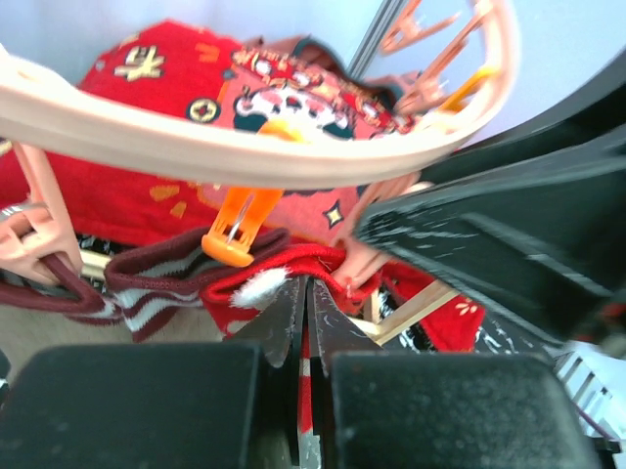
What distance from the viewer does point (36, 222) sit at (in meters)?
0.127

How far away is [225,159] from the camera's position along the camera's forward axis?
0.308 feet

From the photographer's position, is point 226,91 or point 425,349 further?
point 425,349

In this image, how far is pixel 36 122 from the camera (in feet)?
0.259

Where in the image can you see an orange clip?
[235,227]

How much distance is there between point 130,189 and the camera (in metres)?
0.398

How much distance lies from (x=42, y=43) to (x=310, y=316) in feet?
1.962

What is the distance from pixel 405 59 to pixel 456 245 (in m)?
0.769

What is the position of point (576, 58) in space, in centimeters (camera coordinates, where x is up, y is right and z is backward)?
(27.1, 39.4, -56.6)

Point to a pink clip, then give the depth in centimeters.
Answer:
(367, 262), 14.7 centimeters

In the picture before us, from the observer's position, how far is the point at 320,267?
0.143 m

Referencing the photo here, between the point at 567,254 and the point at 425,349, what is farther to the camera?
the point at 425,349

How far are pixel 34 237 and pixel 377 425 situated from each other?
0.459 feet

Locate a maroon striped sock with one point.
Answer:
(147, 283)

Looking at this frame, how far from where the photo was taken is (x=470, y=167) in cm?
14.4

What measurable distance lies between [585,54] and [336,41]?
0.440 metres

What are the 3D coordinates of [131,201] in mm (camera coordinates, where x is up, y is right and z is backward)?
(39, -195, -404)

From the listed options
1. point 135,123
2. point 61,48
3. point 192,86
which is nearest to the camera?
point 135,123

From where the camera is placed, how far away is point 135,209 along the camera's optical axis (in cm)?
41.0

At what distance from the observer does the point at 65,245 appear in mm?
135
